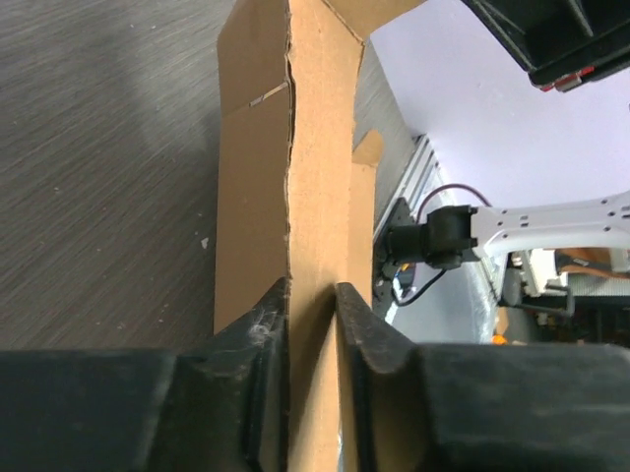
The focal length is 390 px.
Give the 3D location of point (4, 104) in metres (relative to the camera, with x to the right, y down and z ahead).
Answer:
(-0.211, -0.090, 0.258)

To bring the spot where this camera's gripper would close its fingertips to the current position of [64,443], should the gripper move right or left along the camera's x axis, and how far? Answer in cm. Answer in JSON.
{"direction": "left", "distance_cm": 1.7}

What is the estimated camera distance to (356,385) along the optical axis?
2.94 inches

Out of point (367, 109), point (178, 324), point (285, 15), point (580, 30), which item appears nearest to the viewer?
point (285, 15)

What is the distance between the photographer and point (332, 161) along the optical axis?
0.147m

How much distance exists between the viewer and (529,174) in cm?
79.6

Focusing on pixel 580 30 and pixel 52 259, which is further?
pixel 52 259

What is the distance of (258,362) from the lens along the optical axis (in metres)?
0.074

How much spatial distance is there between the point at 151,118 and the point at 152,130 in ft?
0.035

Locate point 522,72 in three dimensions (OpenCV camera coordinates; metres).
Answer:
(0.364, -0.292, 0.672)

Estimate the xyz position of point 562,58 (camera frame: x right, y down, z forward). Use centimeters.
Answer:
(10.2, -7.4, 15.8)

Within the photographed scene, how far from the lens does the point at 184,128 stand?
0.367 meters

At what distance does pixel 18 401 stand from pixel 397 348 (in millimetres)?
65

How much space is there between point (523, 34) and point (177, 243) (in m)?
0.299

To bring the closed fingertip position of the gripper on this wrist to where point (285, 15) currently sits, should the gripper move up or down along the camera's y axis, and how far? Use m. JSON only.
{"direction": "up", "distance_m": 0.092}

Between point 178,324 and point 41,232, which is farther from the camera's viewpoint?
point 178,324

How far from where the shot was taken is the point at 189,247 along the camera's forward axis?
359mm

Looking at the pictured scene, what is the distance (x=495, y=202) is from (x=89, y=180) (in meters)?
0.823

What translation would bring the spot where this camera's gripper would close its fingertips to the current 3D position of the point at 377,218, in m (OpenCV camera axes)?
(0.104, -0.049, 0.489)

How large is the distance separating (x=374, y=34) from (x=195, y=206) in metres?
0.559

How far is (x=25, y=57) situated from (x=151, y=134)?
98 millimetres

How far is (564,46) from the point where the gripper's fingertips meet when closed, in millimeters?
140

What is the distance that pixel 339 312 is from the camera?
122 millimetres

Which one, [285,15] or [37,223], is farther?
[37,223]

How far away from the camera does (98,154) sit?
0.995 feet

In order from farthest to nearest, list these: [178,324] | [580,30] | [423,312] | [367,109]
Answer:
1. [423,312]
2. [367,109]
3. [178,324]
4. [580,30]

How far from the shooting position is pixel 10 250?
25.3 centimetres
